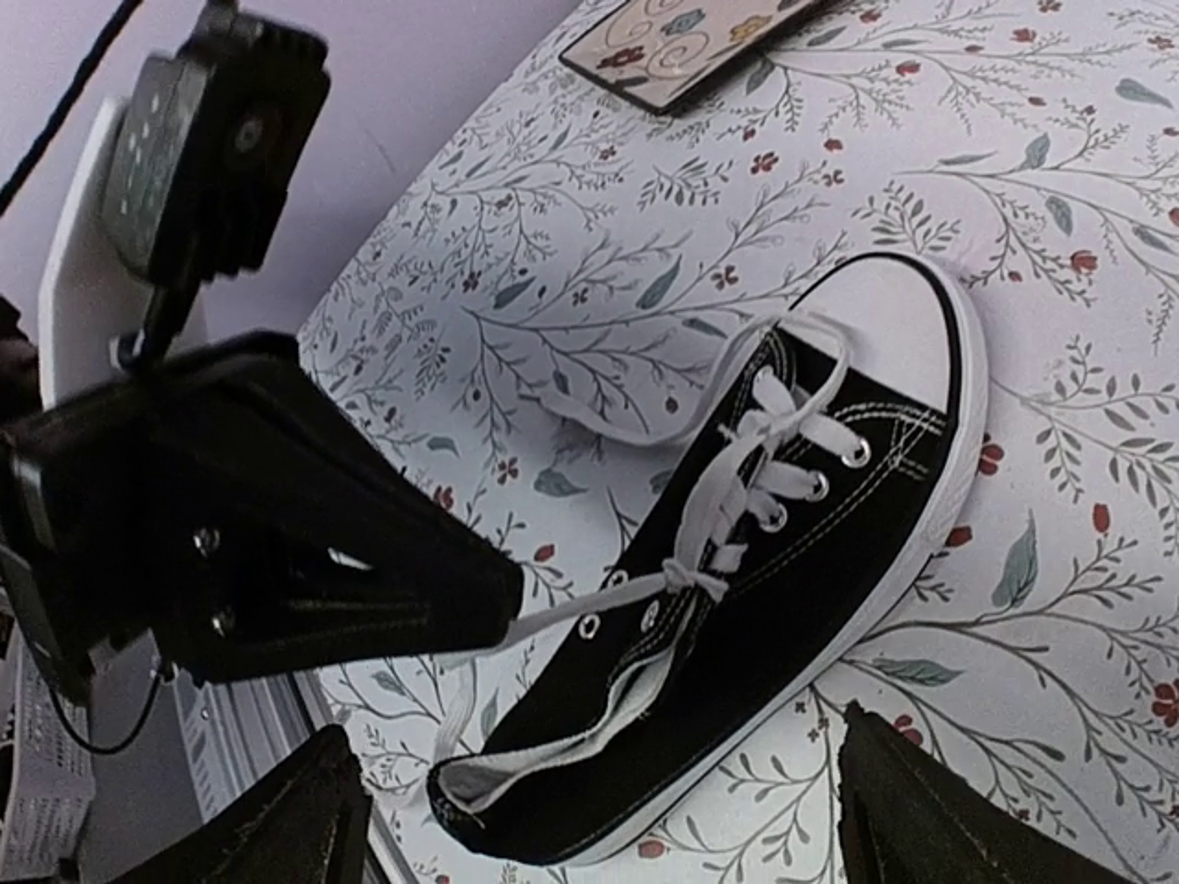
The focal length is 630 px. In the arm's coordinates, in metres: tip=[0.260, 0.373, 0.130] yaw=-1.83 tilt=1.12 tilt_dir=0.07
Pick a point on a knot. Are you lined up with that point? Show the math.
Knot: at (677, 575)
Where the gripper would land, going straight down: (802, 766)
Error right in the picture ~ -0.009 m
Error up in the picture ~ 0.050 m
Picture right, in the arm's axes = (cos(yaw), sin(yaw)) = (cos(-1.83), sin(-1.83)) = (-0.256, -0.967)
Picture up, in the arm's axes = (-sin(yaw), cos(yaw)) = (0.967, -0.256)
Move = error right * picture right + error up * picture up = -0.009 * (-0.256, -0.967) + 0.050 * (0.967, -0.256) = (0.051, -0.004) m
Goal = tip + move = (0.260, 0.373) + (0.051, -0.004) = (0.311, 0.369) m
Distance to move = sqrt(0.051**2 + (-0.004)**2) = 0.051 m
Lined up (within 0.02 m)? 0.051 >= 0.02, so no
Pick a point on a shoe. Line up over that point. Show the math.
Shoe: at (853, 413)
Where the gripper would land, going straight down: (802, 766)
Error right in the picture ~ 0.044 m
Error up in the picture ~ 0.096 m
Picture right, in the arm's axes = (cos(yaw), sin(yaw)) = (cos(-1.83), sin(-1.83)) = (-0.256, -0.967)
Picture up, in the arm's axes = (-sin(yaw), cos(yaw)) = (0.967, -0.256)
Move = error right * picture right + error up * picture up = 0.044 * (-0.256, -0.967) + 0.096 * (0.967, -0.256) = (0.082, -0.067) m
Goal = tip + move = (0.260, 0.373) + (0.082, -0.067) = (0.342, 0.306) m
Distance to move = sqrt(0.082**2 + (-0.067)**2) = 0.106 m
Lined up to begin with (within 0.02 m)? 0.106 >= 0.02, so no
